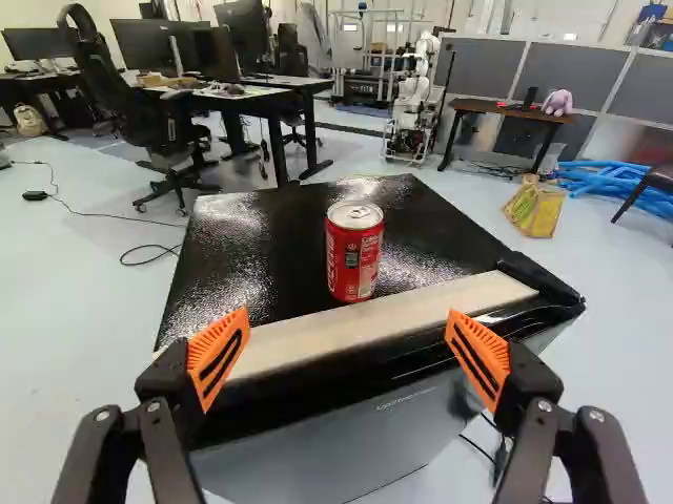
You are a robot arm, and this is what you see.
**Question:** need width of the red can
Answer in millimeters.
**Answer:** That'd be about 55 mm.

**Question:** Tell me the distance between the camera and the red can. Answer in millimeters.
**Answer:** I'd say 232 mm.

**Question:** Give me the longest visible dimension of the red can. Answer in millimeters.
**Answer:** About 110 mm.

